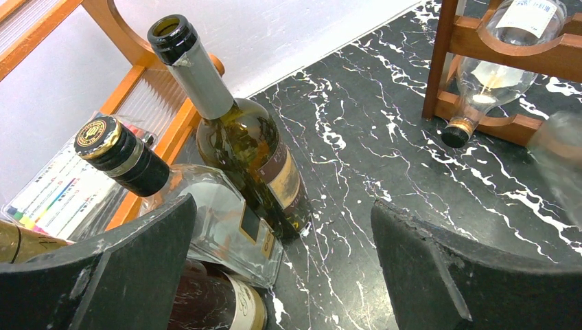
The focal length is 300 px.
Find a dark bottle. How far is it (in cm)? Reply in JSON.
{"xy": [243, 148], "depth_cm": 24.4}
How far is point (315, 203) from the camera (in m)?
0.413
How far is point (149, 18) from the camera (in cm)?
42.9
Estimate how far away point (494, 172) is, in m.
0.371
